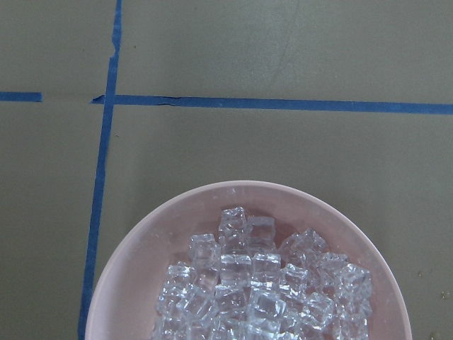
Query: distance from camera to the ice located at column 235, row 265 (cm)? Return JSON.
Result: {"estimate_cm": 26.1}
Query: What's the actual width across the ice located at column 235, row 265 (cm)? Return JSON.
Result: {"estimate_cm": 2.4}
